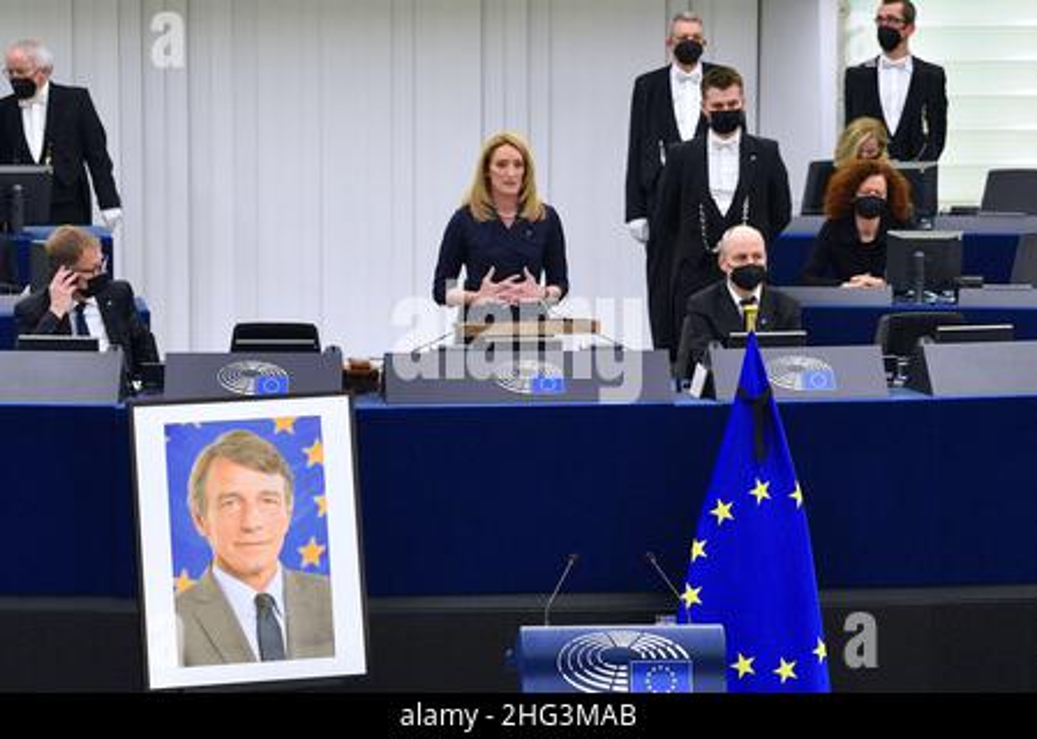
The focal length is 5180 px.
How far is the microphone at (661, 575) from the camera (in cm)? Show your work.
Edge pixels: (646, 552), (680, 600)
Actual size parallel to the image plane ≈ 16.6 cm
Size in the image = √((680 - 646)² + (600 - 552)²) = 59 px
Distance = focal length · actual size / size in the image = 5180 · 16.6 / 59 = 1457.4 cm
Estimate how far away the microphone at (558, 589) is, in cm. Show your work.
Edge pixels: (574, 553), (543, 624)
Actual size parallel to the image plane ≈ 21.9 cm
Size in the image = √((574 - 543)² + (624 - 553)²) = 77 px
Distance = focal length · actual size / size in the image = 5180 · 21.9 / 77 = 1473.3 cm
